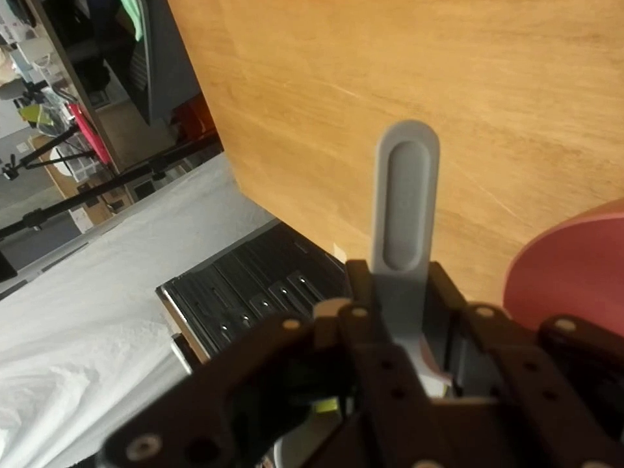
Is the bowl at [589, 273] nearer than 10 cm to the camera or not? No
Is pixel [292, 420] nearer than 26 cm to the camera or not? Yes
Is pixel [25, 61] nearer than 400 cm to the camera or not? Yes
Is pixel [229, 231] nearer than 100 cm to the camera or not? No
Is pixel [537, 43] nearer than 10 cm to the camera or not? No
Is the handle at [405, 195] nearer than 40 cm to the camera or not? Yes
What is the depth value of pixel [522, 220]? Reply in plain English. About 29.1 cm from the camera.
